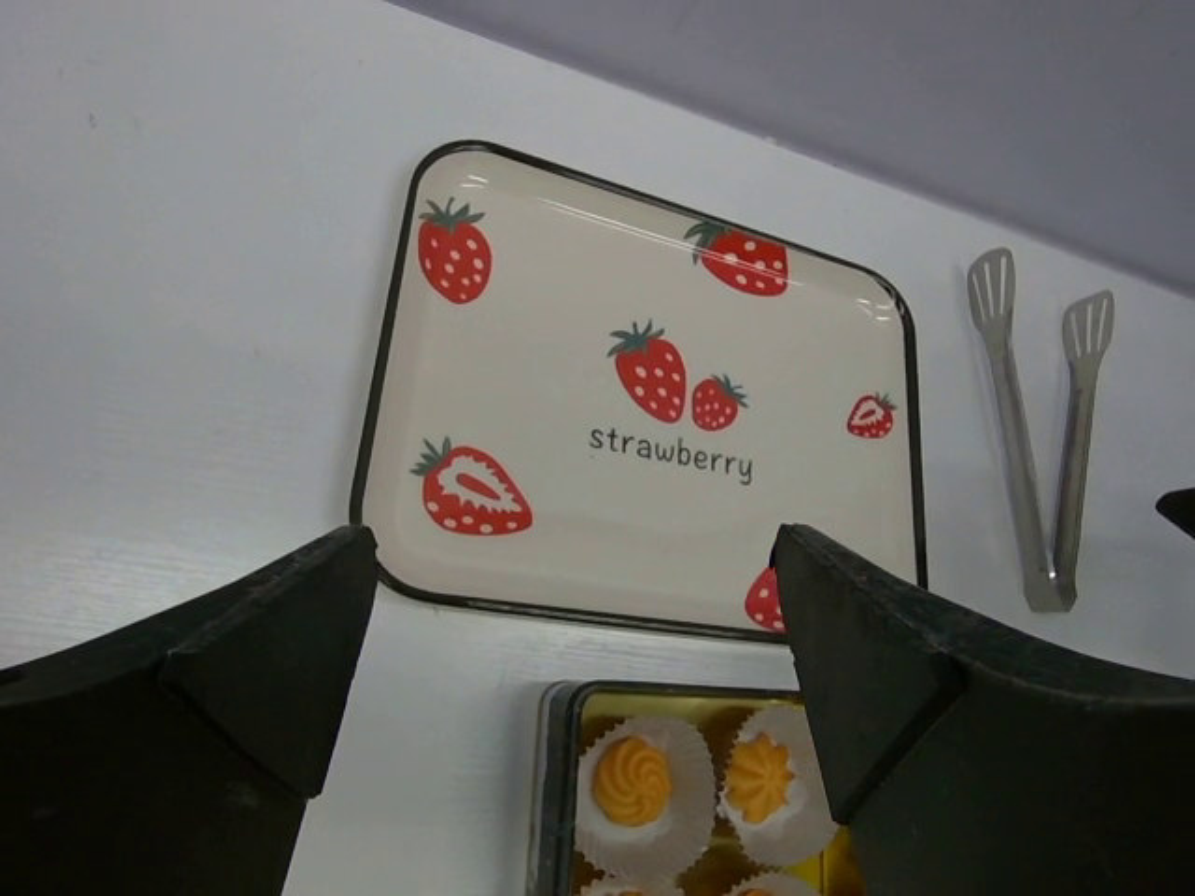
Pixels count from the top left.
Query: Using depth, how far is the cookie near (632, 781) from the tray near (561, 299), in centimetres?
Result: 26.6 cm
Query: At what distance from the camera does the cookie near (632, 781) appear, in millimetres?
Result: 359 mm
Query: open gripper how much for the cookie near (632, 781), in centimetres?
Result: 4.1 cm
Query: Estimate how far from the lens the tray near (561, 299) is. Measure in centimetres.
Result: 43.1 cm
